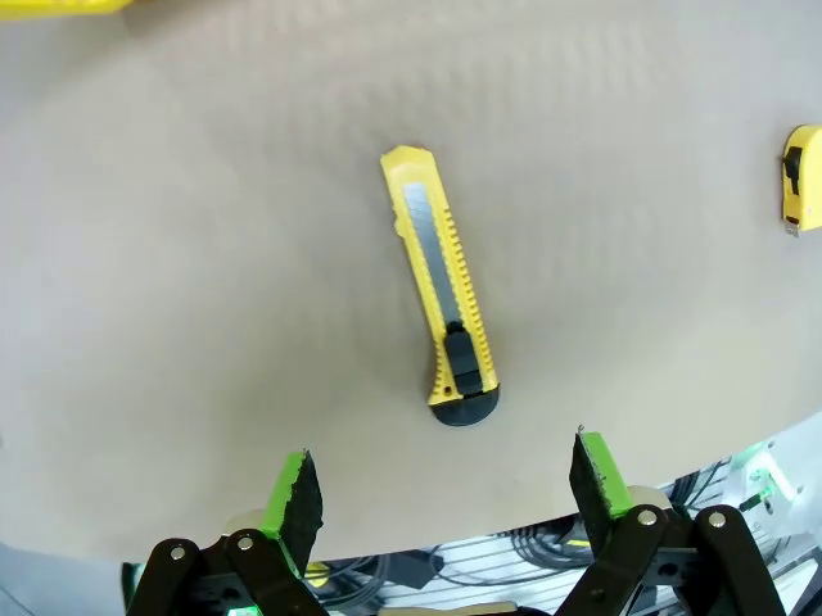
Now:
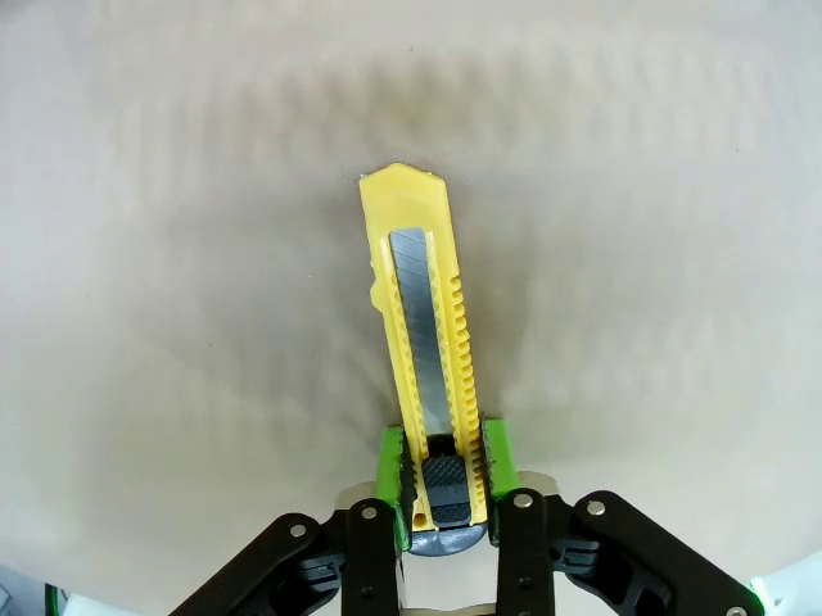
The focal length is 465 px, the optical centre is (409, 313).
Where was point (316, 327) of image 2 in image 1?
[367, 251]
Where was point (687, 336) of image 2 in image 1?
[608, 233]
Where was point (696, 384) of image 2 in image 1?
[624, 267]
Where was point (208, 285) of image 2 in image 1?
[294, 233]
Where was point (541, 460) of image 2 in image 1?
[524, 331]
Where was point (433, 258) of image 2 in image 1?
[431, 200]
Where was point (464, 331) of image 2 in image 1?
[457, 243]
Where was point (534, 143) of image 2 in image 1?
[487, 123]
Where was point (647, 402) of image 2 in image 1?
[591, 282]
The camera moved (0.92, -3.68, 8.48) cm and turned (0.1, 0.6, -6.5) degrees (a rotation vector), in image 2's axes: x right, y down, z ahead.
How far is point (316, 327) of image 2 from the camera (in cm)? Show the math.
Same point in image 1: (367, 251)
Lens distortion: small
With the camera's turn undone = (367, 251) rotated by (-0.1, -0.6, 6.5) degrees = (369, 247)
Parallax in y = 247 - 327 = -80 px
Pixels from centre = 247 - 313 = -66 px
Depth = (focal length * move down - pixels from centre * move ahead) / parallax = (465 * (-3.68) - (-66) * 8.48) / (-80) = (-1711.2 - (-559.68)) / (-80) = -1151.52 / (-80) = 14.4 cm
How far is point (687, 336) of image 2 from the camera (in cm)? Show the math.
Same point in image 1: (608, 233)
Lens distortion: too large to triangulate
Depth: about 13.9 cm
